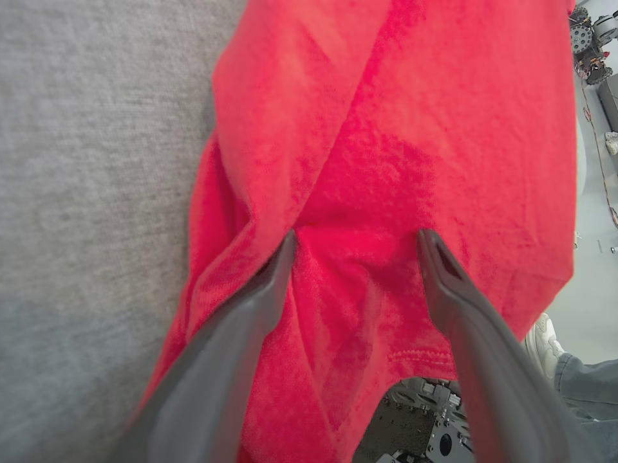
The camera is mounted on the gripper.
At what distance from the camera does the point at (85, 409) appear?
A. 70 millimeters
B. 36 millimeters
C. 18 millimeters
A

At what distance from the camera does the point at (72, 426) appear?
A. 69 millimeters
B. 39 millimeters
A

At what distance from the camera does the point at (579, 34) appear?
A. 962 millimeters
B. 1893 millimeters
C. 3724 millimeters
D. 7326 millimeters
B

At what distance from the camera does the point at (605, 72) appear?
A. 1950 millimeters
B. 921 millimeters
A

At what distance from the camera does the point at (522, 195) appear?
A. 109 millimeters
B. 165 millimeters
A

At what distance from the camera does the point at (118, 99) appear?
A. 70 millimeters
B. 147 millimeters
A

